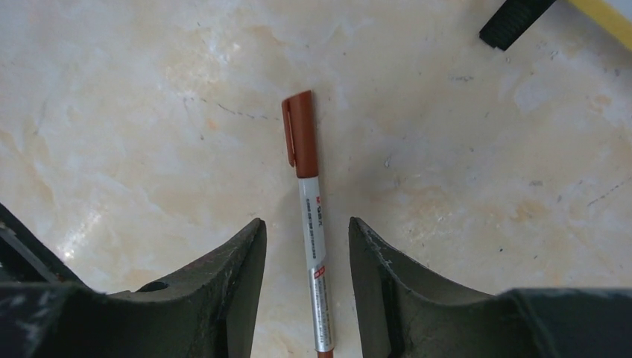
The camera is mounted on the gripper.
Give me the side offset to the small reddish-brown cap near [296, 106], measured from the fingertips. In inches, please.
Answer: 0.2 to the left
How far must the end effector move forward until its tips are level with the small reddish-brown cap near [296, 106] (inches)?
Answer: 1.8
